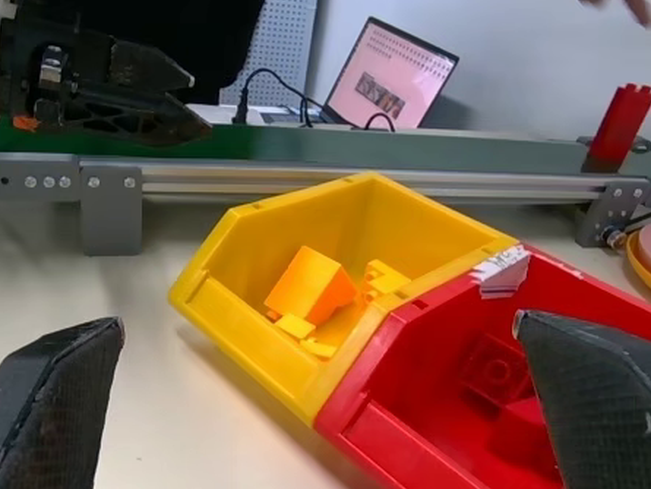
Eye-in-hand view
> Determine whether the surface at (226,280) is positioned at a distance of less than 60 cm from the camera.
Yes
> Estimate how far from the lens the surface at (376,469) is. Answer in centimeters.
Close to 23.9 cm.
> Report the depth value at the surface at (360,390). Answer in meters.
Somewhere near 0.249 m.
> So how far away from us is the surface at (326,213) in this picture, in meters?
Maybe 0.395 m.
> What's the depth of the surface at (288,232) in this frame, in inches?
It's roughly 14.5 in from the lens.
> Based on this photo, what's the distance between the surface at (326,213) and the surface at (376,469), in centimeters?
Best guess: 19.5 cm.
